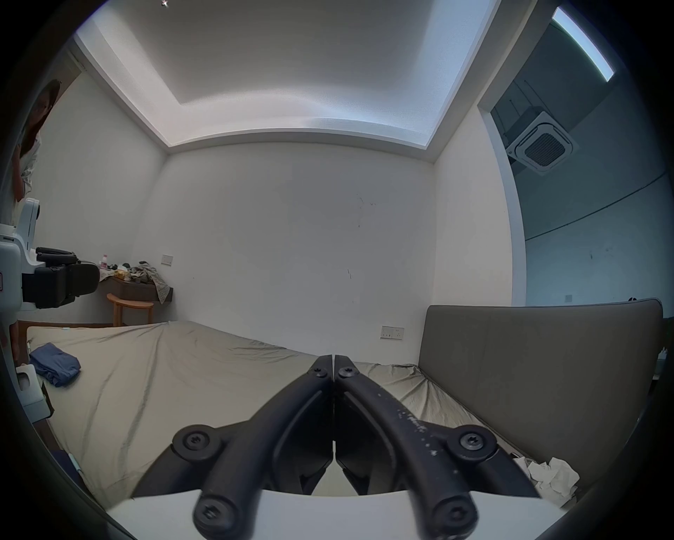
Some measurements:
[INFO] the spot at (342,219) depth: 62.0 inches.
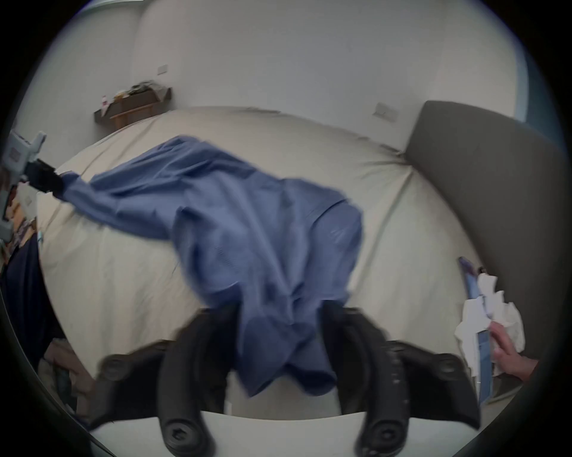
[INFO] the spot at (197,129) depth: 21.3 inches.
